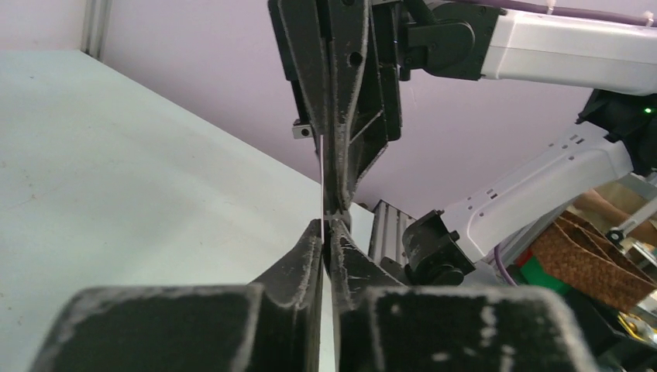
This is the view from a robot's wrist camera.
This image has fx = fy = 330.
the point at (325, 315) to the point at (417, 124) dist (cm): 64.3
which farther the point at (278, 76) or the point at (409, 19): point at (278, 76)
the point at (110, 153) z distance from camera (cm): 47.2
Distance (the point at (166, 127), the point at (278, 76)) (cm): 24.3
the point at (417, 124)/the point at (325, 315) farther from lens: point at (417, 124)
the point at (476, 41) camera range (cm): 26.6
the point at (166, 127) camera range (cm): 59.7
